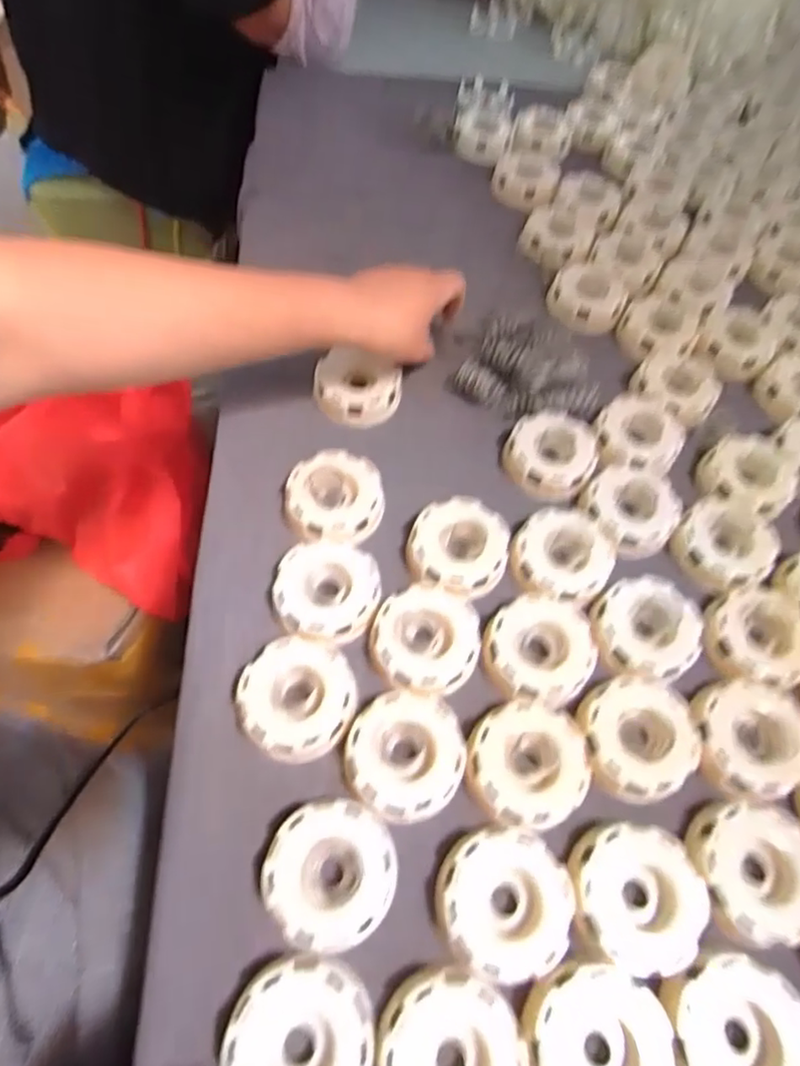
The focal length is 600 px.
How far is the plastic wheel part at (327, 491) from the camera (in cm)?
41.3
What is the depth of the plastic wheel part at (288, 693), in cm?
35.0
